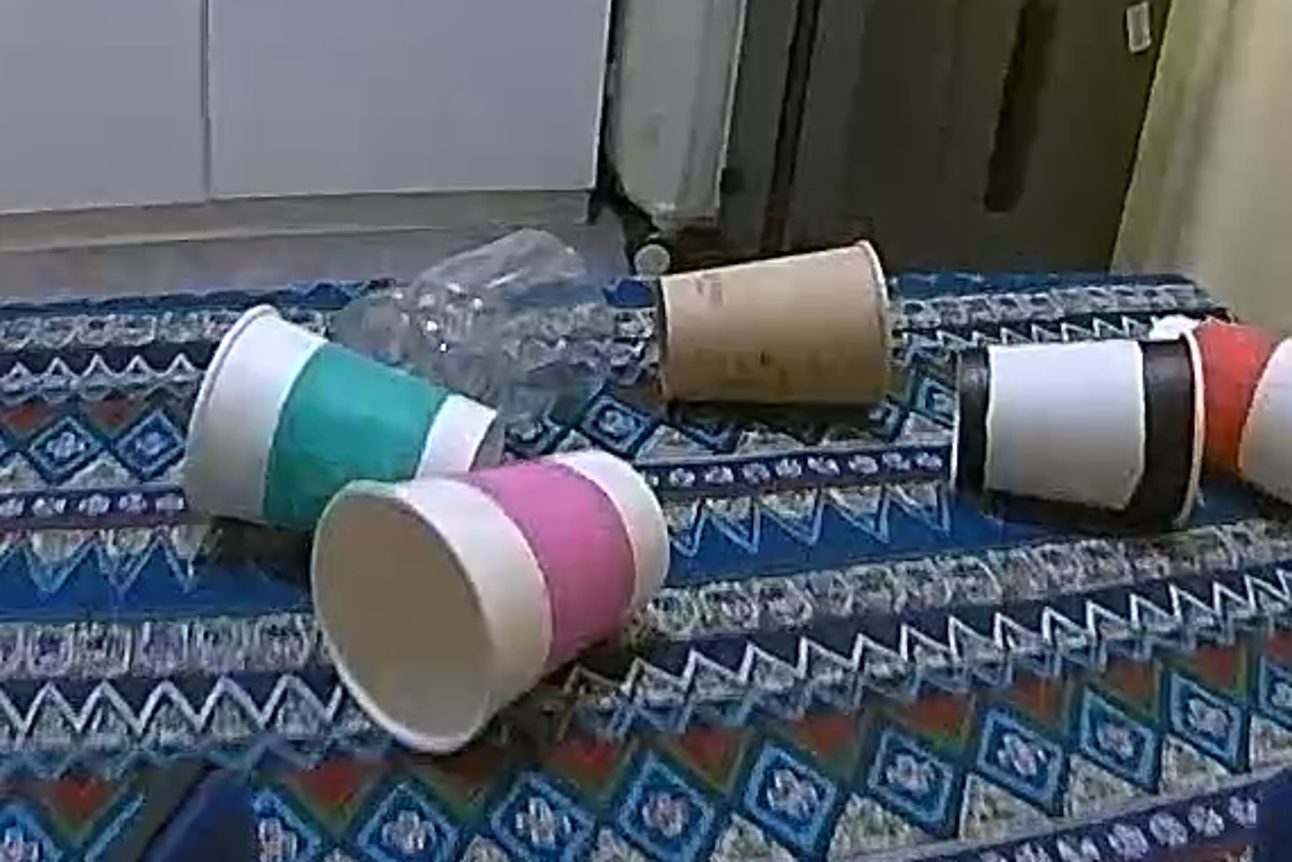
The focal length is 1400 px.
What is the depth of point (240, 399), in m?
0.424
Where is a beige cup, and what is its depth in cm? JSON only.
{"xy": [763, 331], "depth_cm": 55.5}
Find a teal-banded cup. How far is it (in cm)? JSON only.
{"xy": [299, 412], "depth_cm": 42.8}
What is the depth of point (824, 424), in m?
0.583
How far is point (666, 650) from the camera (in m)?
0.438
